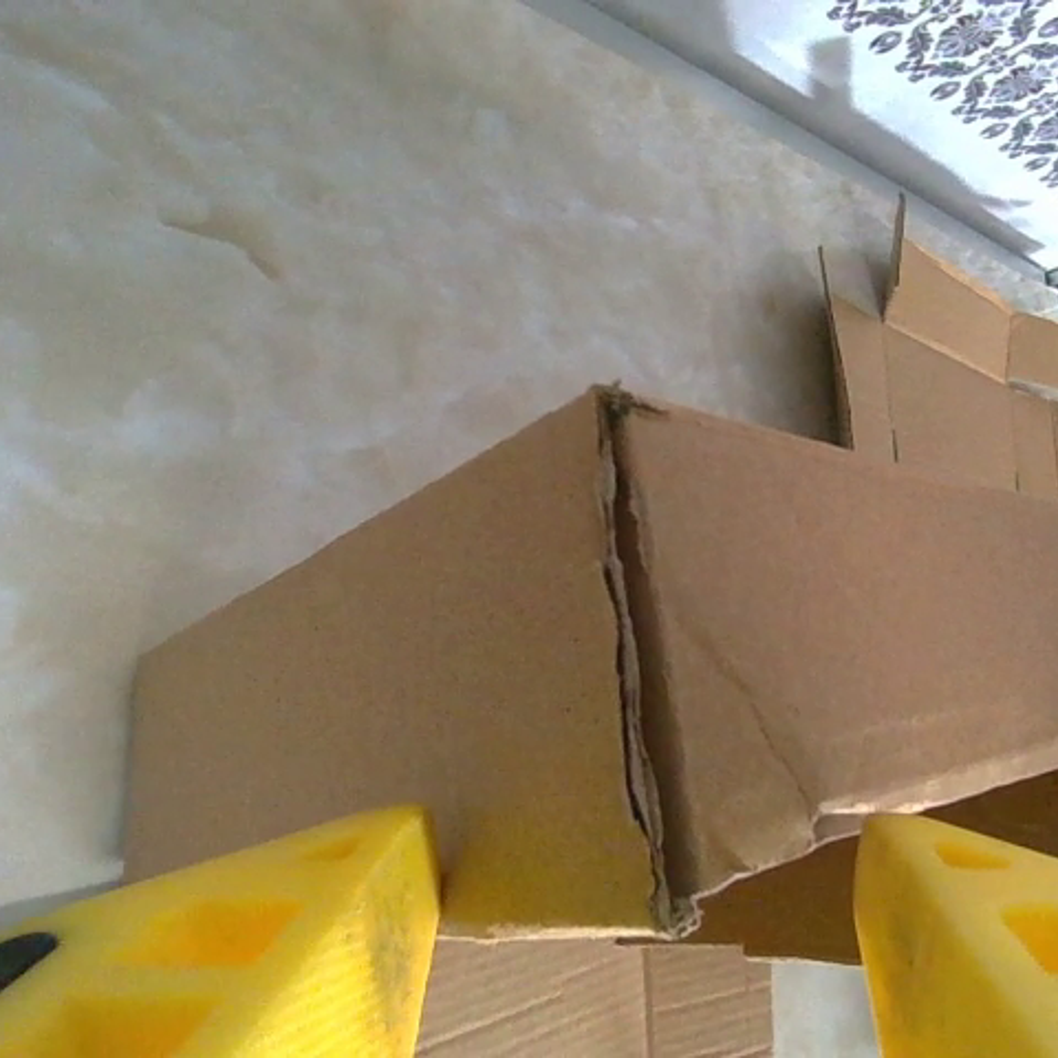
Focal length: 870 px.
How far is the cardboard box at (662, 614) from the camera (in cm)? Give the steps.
Physical size: about 5.5 cm
Edges: (641, 935), (677, 409)
Size in pixels = sqrt((677 - 641)^2 + (935 - 409)^2) = 527 px
Depth = focal length * physical size / size in pixels = 870 * 5.5 / 527 = 9.1 cm
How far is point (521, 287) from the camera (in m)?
0.281
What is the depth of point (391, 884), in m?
0.078
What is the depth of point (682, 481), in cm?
9.6
